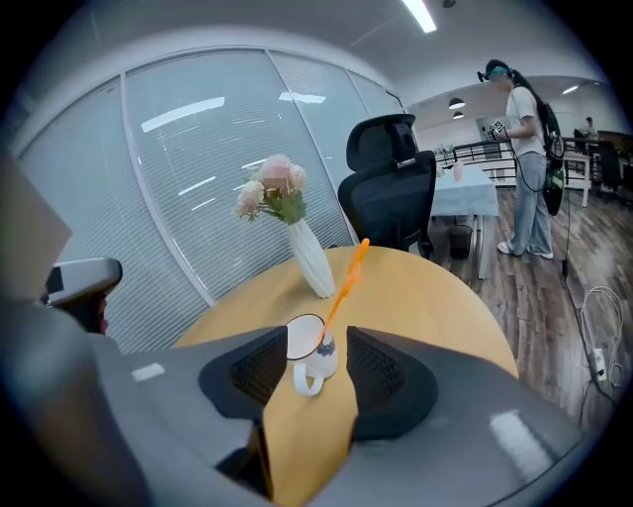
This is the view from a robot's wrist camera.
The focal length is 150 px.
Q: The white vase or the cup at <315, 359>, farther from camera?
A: The white vase
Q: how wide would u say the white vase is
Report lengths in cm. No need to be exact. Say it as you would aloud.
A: Six centimetres
